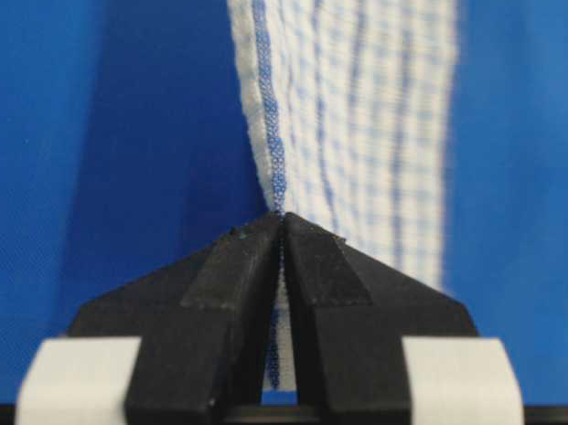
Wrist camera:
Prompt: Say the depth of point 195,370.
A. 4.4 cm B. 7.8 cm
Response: B.

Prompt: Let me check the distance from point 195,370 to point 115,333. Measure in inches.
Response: 0.7 in

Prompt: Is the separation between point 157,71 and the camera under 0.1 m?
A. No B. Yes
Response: A.

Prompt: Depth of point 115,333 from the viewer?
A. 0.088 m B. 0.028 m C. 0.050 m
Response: A.

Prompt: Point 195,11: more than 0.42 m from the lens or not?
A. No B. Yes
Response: A.

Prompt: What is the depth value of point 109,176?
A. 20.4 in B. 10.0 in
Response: B.

